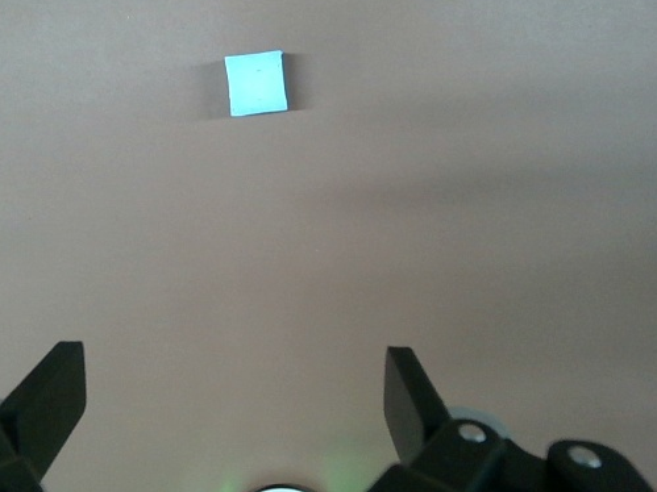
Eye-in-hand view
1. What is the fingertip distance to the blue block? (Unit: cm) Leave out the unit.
40
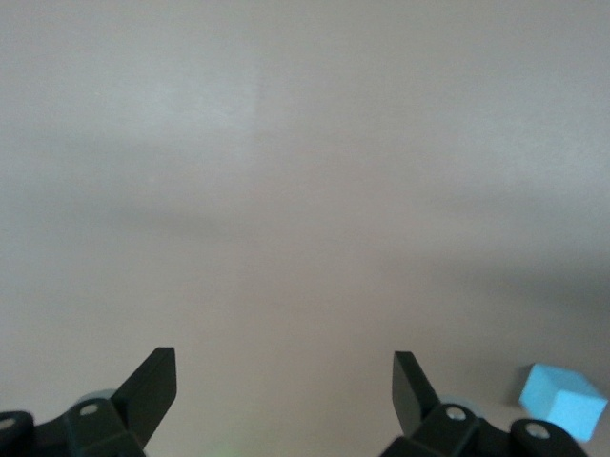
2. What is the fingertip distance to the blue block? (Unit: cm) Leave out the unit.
43
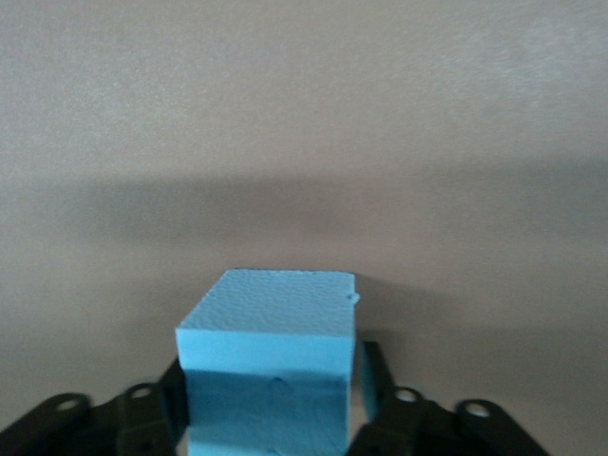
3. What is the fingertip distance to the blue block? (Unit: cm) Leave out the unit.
6
